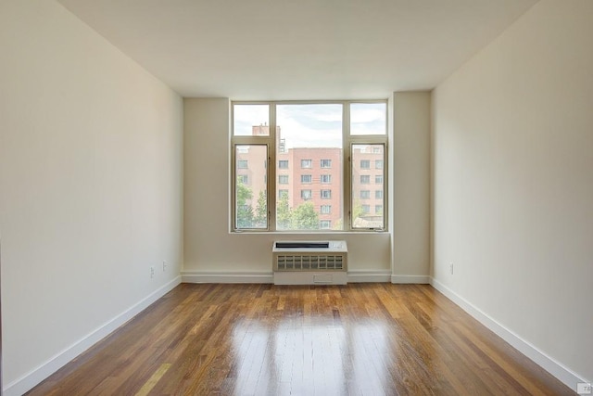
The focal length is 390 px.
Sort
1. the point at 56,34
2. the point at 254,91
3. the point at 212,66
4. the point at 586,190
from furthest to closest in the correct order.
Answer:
the point at 254,91
the point at 212,66
the point at 56,34
the point at 586,190

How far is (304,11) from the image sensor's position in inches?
111

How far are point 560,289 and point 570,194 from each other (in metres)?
0.62

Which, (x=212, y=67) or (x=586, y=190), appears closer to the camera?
(x=586, y=190)

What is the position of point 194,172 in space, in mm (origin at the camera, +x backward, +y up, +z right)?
(-5297, 343, -1405)

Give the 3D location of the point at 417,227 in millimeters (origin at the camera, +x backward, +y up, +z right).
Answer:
(-5070, -390, 1589)

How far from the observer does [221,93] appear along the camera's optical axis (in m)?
5.02

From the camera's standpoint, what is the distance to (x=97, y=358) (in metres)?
2.80

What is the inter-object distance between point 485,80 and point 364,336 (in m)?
2.51

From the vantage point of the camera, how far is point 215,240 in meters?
5.29

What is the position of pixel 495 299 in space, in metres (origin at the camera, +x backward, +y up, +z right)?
(-3.31, -0.87, 1.71)

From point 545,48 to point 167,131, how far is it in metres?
3.90

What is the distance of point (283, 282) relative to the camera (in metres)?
5.08

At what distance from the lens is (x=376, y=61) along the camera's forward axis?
152 inches

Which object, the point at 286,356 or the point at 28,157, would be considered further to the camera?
the point at 286,356

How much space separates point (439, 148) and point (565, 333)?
272cm

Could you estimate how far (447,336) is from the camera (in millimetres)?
3199

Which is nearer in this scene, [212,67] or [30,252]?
[30,252]

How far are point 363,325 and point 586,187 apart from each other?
79.4 inches

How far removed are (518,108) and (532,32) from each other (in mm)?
536

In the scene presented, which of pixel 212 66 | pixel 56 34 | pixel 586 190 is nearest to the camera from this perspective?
pixel 586 190

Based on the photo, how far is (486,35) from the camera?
3.23m

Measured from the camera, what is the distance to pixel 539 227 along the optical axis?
8.80 ft
